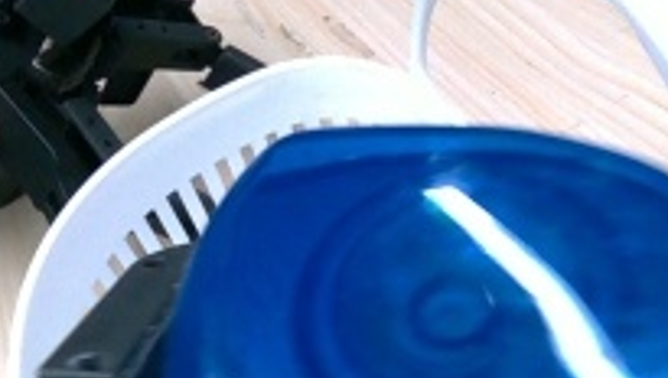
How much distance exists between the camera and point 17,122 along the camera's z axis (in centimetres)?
24.1

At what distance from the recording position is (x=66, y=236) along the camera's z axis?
0.17 metres

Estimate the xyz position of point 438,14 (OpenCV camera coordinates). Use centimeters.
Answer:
(5.6, -9.1, 37.9)

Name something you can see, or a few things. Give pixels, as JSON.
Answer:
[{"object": "blue cup-like container", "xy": [451, 320]}]

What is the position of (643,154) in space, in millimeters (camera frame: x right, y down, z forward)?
(126, -14, 285)

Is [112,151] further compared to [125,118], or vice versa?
[125,118]

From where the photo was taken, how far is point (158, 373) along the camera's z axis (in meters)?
0.07

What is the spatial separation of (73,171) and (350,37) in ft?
0.60

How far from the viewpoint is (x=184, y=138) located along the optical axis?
190 millimetres

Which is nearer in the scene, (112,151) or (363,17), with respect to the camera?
(112,151)

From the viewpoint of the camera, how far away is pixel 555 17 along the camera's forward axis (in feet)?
1.18

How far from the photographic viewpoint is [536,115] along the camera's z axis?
1.025 ft

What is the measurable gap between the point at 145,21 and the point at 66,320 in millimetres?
165

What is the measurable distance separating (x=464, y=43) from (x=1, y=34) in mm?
210

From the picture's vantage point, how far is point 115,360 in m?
0.07

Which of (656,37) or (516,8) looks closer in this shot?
(656,37)

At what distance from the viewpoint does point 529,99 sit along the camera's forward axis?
32.0 centimetres

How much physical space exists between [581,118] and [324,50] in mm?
139
